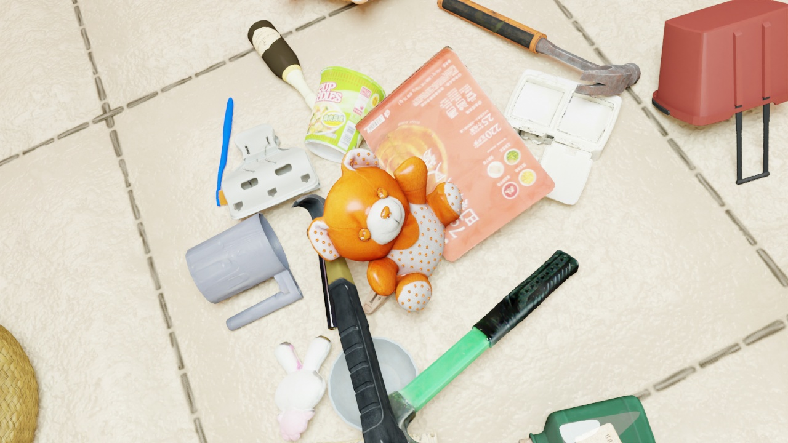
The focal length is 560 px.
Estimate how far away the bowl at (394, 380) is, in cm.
66.2
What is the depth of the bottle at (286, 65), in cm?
85.6
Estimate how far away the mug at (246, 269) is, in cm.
72.5
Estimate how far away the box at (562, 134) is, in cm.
75.5
